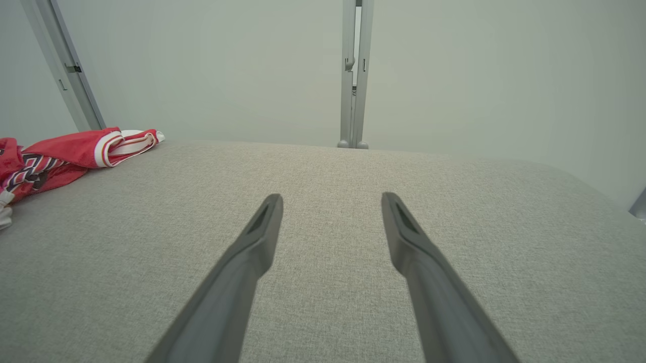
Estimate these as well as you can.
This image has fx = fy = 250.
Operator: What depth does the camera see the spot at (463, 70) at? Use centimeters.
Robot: 70.4
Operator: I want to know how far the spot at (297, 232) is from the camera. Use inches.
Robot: 10.9
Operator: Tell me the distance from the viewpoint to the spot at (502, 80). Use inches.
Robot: 27.5
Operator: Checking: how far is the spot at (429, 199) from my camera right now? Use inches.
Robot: 13.0
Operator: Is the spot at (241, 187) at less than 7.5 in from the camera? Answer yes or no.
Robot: No.
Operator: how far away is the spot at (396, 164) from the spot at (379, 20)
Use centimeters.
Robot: 49.1
